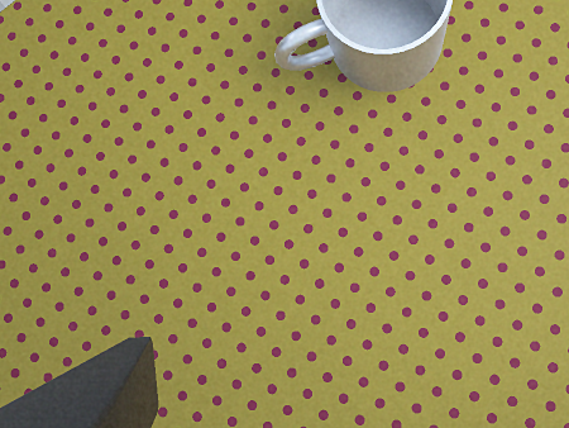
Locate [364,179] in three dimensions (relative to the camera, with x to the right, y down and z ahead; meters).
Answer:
(0.056, -0.024, 0.435)

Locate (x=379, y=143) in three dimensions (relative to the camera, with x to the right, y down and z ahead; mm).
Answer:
(67, -49, 435)

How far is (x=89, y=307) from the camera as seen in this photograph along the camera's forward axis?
0.462 m

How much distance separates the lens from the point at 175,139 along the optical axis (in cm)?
46.1

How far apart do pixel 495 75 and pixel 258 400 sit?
0.903ft

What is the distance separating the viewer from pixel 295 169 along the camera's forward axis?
44.4 cm

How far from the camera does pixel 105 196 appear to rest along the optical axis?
0.466m

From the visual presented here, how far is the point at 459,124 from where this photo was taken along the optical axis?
427 millimetres

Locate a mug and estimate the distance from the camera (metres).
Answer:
(378, 8), 0.438 metres

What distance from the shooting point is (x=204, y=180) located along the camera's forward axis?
1.492 ft

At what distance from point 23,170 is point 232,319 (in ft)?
0.625

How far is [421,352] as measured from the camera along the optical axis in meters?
0.420

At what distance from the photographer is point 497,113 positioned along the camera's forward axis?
0.423 metres
